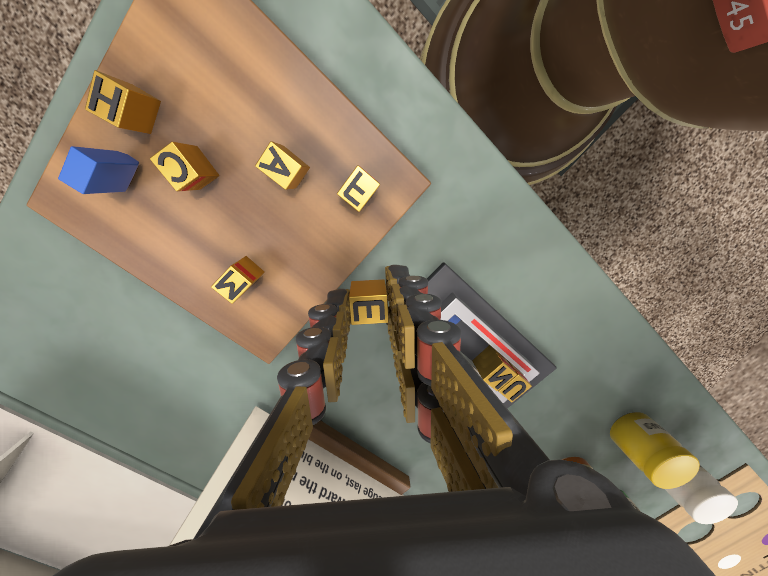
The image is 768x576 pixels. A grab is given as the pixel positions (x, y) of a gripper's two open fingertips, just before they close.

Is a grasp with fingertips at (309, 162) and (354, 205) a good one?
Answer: No

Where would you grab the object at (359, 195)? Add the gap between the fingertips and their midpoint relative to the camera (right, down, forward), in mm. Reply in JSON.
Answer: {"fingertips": [[336, 167], [381, 207]], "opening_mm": 40, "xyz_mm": [-17, -69, 208]}

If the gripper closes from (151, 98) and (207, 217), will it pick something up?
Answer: No

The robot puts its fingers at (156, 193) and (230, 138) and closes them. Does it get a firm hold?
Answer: Yes

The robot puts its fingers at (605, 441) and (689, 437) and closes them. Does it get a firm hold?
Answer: Yes

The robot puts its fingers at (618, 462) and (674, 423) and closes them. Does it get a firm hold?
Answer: Yes

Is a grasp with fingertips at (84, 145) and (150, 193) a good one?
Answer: Yes

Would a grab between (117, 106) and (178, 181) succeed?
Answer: No

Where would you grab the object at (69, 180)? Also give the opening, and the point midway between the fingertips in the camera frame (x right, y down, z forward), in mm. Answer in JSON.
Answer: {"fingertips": [[71, 129], [161, 208]], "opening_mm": 63, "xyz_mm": [-171, -76, 195]}

